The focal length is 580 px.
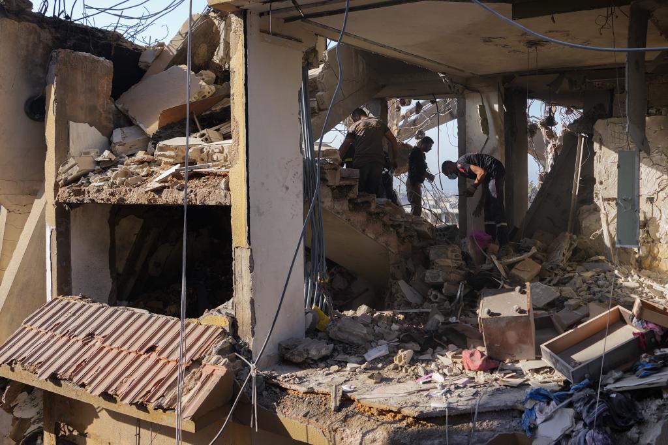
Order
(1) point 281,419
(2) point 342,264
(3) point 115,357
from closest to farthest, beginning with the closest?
(1) point 281,419 < (3) point 115,357 < (2) point 342,264

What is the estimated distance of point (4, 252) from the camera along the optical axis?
8977 millimetres

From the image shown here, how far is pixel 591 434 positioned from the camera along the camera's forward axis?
389 centimetres

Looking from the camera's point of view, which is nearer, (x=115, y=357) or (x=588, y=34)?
(x=115, y=357)

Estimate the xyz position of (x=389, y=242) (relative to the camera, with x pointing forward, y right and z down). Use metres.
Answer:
(8.34, 0.80, 0.29)

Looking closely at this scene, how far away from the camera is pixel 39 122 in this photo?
8211 millimetres

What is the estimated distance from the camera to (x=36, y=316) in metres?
7.09

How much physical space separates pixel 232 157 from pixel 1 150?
14.5ft

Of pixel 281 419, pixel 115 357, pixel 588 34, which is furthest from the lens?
pixel 588 34

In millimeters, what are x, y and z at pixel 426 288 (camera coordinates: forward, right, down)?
(8219, 1305, 936)

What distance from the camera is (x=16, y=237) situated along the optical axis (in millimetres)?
8945

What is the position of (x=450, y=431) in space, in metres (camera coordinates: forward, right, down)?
(4.41, 0.88, 1.58)

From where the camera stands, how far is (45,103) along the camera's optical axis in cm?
794

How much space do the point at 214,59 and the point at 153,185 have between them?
3016 millimetres

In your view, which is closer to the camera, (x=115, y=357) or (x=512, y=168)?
(x=115, y=357)

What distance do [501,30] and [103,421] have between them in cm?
645

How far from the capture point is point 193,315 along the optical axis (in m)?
9.14

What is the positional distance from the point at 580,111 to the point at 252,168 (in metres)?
11.3

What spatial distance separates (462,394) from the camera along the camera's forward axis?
473 cm

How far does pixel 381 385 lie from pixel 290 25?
352 cm

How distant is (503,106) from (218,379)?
7.14m

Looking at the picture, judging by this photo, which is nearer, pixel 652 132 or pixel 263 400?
pixel 263 400

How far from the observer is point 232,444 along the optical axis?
5531 mm
